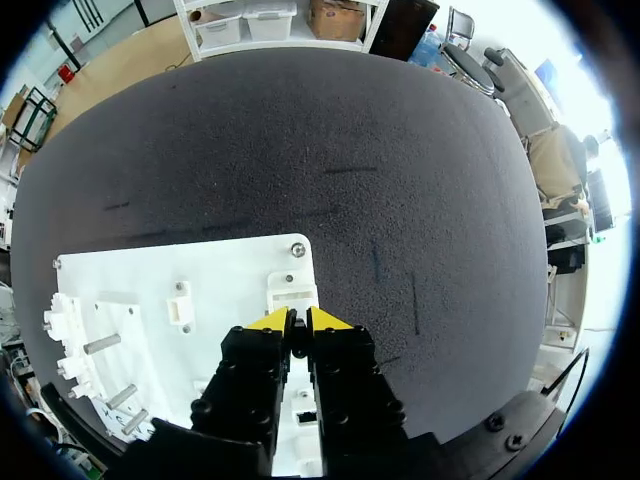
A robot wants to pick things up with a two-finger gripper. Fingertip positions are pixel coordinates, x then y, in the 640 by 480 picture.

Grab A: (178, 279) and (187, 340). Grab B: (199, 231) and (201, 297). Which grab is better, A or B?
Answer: A

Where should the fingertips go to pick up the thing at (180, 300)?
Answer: [[163, 308], [199, 313]]

